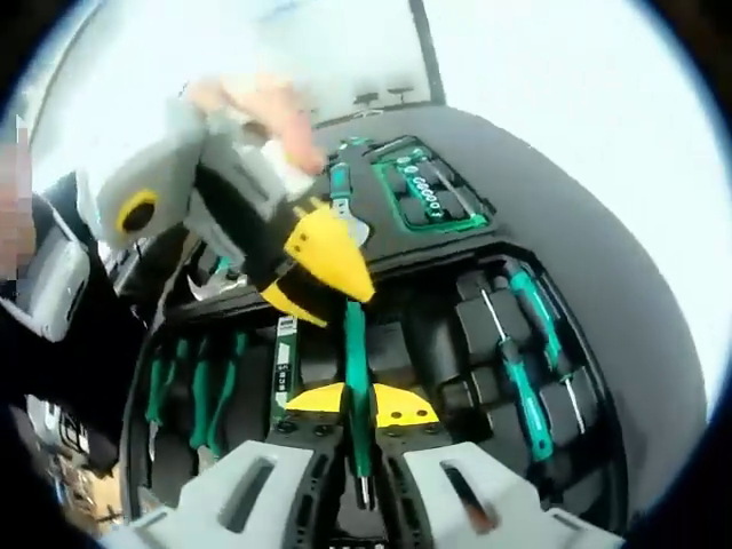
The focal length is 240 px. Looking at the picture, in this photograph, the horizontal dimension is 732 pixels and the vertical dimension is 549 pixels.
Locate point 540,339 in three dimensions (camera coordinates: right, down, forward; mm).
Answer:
(102, 38, 108)

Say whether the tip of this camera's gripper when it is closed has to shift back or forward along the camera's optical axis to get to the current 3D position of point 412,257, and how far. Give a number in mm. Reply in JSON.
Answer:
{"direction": "forward", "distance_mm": 41}

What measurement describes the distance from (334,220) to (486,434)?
0.426 ft

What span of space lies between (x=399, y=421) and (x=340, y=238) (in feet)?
0.28

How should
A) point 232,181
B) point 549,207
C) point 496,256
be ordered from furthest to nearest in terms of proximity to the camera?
point 549,207, point 496,256, point 232,181

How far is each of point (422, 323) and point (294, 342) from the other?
8.3cm

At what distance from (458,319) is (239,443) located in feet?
0.51

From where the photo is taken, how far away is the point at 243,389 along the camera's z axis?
0.13 metres

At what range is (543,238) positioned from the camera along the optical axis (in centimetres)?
17.4

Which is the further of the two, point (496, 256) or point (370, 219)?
point (370, 219)

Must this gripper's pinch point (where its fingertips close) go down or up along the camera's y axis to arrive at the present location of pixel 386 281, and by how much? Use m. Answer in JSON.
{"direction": "up", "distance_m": 0.050}

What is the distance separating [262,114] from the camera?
97 mm

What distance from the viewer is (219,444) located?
107 mm

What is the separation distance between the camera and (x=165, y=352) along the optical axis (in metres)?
0.17

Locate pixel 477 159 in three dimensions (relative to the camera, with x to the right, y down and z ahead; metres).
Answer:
(0.169, -0.169, 0.302)

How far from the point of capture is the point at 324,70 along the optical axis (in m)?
2.57

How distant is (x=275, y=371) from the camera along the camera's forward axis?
14.0cm

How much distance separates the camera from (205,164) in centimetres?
10.3

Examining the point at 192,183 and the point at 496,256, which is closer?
the point at 192,183

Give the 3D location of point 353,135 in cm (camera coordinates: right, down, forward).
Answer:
(-2.3, -34.1, 52.8)

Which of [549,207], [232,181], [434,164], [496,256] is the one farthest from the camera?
[434,164]

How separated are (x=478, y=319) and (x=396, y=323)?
0.165 ft

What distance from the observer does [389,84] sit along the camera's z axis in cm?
275.4

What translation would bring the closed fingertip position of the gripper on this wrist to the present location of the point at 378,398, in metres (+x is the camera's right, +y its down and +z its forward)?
(-0.005, -0.006, -0.041)

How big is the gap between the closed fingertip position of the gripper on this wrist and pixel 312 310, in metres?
0.06

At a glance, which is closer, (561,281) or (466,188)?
(561,281)

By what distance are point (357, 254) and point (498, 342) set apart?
0.304 ft
